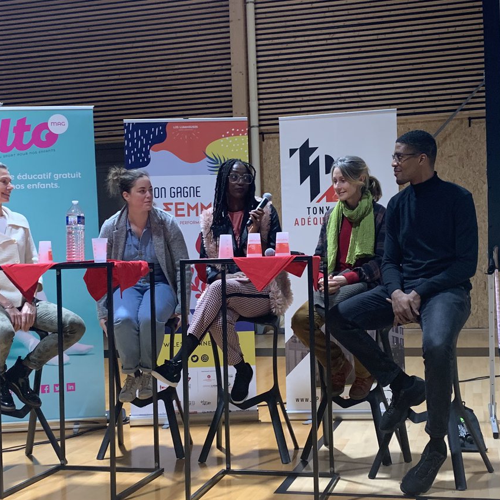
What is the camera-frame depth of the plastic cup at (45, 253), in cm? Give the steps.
Opposite edges: (45, 240), (45, 263)
Physical size parallel to the image plane ≈ 9.8 cm
Size in the image = 263 - 240 = 23 px
Focal length ≈ 650 px
Distance = focal length * physical size / size in the image = 650 * 9.8 / 23 = 277.0 cm
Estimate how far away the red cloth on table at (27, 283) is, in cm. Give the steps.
Opposite edges: (0, 266), (52, 265)
Physical size parallel to the image plane ≈ 22.0 cm
Size in the image = sqrt((52 - 0)^2 + (266 - 265)^2) = 52 px
Distance = focal length * physical size / size in the image = 650 * 22.0 / 52 = 275.0 cm
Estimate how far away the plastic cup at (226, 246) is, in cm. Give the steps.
Opposite edges: (225, 234), (225, 258)
Physical size parallel to the image plane ≈ 10.1 cm
Size in the image = 258 - 234 = 24 px
Distance = focal length * physical size / size in the image = 650 * 10.1 / 24 = 273.5 cm
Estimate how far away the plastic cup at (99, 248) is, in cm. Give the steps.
Opposite edges: (99, 237), (99, 262)
Physical size parallel to the image plane ≈ 10.6 cm
Size in the image = 262 - 237 = 25 px
Distance = focal length * physical size / size in the image = 650 * 10.6 / 25 = 275.6 cm
